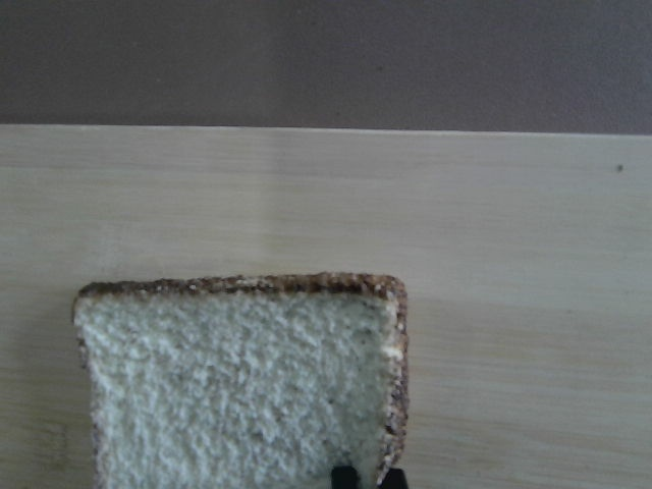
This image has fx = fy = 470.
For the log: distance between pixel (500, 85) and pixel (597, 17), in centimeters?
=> They're about 3.7 cm apart.
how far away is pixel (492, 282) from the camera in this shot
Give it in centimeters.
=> Somewhere near 15.0 cm.
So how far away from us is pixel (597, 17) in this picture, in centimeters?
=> Approximately 15.5 cm.
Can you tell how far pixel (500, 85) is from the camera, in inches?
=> Somewhere near 6.3 in.
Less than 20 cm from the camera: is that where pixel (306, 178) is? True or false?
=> true
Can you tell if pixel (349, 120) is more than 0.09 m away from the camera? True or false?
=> true
